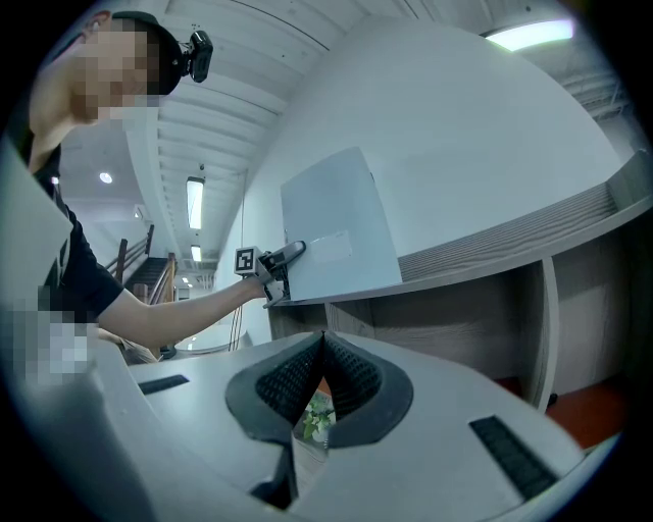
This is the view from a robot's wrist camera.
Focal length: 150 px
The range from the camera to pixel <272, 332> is 48 cm.
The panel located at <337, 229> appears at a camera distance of 31 cm.
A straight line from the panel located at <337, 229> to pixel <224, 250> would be 300 cm long.
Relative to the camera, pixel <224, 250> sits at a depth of 259 cm.
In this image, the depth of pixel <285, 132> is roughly 88 cm.
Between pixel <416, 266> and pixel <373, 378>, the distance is 26 cm.
